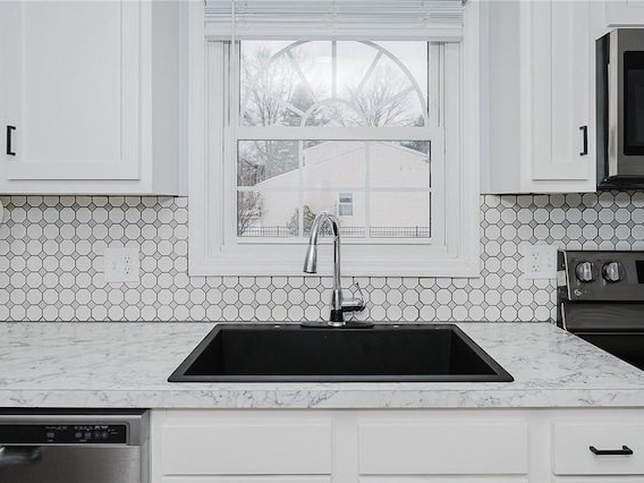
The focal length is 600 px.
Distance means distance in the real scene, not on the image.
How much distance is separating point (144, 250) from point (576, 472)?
1.47 m

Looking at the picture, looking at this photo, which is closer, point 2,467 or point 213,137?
point 2,467

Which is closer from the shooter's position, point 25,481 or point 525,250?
point 25,481

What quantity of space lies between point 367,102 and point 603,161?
830 mm

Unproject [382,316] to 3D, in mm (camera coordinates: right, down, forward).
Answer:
(210, 261, 2080)

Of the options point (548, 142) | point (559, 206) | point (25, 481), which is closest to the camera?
point (25, 481)

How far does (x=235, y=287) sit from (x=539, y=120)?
3.65 ft

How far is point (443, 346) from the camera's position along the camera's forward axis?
196cm

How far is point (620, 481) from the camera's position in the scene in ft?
4.47

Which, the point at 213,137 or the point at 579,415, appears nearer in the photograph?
the point at 579,415

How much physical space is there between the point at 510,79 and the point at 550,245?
0.60m

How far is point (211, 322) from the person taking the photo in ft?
6.78

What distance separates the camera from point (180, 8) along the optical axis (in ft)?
6.71

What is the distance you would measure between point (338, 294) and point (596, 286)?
843 millimetres

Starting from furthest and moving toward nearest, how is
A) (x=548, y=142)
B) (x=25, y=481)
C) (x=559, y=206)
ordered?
(x=559, y=206) → (x=548, y=142) → (x=25, y=481)

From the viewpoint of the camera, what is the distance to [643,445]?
53.5 inches

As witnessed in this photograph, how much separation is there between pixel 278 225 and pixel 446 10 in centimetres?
94

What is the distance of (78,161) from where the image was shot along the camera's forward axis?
174 centimetres

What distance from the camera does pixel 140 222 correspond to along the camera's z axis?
207cm

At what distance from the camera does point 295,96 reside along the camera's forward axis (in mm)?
2181

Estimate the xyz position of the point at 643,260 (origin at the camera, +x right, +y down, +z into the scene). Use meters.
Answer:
(1.05, 0.06, 1.97)

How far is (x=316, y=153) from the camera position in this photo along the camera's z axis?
7.10 ft

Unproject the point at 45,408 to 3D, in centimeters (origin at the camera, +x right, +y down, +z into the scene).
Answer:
(-62, 37, 134)
